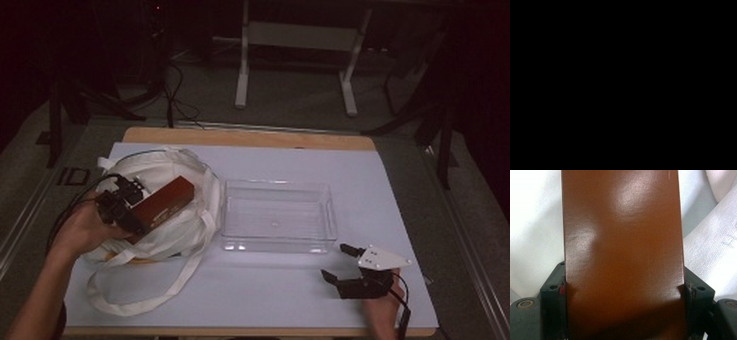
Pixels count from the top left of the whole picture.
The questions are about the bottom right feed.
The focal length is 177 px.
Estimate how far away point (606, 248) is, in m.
0.085
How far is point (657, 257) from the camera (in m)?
0.084
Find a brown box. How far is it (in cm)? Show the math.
Location: (623, 260)
Edges: (566, 267), (683, 262)
Span in pixels = √((683 - 566)² + (267 - 262)²) = 117 px
Real span ≈ 5.6 cm
Distance = focal length · real span / span in pixels = 177 · 5.6 / 117 = 8.5 cm
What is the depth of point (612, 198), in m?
0.086
